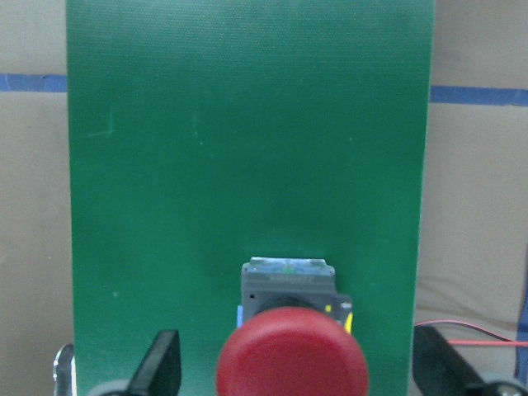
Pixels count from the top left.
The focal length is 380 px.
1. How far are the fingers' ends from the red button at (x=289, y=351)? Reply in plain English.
The red button at (x=289, y=351) sits 32 millimeters from the gripper's fingertips.
